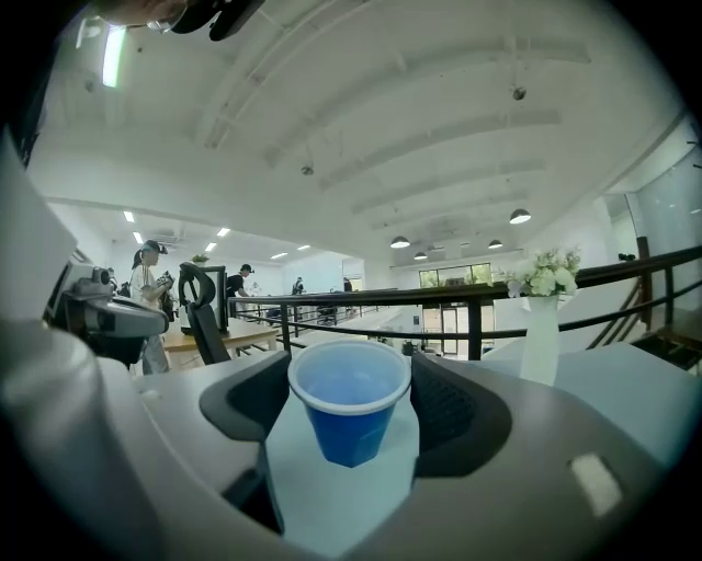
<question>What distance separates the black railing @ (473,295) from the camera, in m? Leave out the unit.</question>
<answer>0.64</answer>
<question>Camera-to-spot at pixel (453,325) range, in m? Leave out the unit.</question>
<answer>6.98</answer>
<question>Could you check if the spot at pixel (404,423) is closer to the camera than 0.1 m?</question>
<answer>No</answer>
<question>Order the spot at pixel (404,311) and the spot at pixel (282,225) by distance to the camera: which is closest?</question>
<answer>spot at pixel (282,225)</answer>
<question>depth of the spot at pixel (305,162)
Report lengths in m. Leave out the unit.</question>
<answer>3.00</answer>
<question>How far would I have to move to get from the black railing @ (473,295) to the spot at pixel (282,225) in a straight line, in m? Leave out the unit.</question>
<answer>3.83</answer>
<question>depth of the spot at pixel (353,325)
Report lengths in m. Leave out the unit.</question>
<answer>4.67</answer>
